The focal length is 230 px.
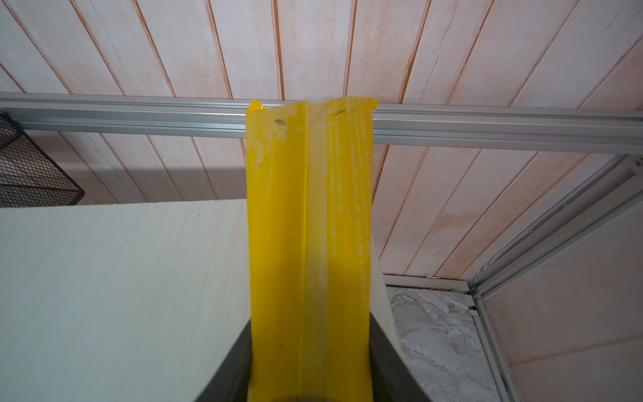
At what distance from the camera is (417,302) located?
480 millimetres

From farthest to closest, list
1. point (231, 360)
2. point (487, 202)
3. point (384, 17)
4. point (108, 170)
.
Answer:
point (108, 170) > point (487, 202) > point (384, 17) > point (231, 360)

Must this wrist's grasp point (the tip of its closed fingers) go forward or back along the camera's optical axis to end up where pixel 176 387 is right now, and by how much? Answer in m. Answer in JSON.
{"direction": "forward", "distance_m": 0.028}

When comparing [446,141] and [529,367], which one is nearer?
[446,141]

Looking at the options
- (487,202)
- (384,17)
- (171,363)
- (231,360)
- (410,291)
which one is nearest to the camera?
(231,360)

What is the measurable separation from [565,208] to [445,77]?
28.3cm

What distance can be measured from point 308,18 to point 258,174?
20.9 centimetres

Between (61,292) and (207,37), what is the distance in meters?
0.245

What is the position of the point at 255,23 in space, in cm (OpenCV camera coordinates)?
(-5.0, -16.3, 22.6)

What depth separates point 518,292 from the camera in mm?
427

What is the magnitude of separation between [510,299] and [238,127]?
58.1cm

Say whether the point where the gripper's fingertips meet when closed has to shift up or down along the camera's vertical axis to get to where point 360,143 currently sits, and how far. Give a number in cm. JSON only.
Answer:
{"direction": "up", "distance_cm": 6.7}

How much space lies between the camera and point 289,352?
0.239 feet

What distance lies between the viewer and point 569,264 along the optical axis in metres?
0.347

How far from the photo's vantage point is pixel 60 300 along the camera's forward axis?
15.4 cm

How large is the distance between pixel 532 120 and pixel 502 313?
0.423m

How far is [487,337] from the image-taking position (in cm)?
44.7

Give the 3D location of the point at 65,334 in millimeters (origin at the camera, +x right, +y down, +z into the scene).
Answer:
(-150, 81, 140)

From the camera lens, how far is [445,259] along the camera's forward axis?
48.0 centimetres

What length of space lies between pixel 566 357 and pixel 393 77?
0.486 metres

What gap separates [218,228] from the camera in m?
0.188

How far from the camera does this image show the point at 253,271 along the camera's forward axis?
0.078 m

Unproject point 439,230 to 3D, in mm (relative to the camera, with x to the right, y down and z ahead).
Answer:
(251, 60, 418)

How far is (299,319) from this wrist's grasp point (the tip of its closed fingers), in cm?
2.5

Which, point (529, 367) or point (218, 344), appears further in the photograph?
point (529, 367)

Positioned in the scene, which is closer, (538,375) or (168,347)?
(168,347)

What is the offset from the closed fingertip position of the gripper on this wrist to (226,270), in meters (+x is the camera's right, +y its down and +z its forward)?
(-0.056, 0.000, 0.070)
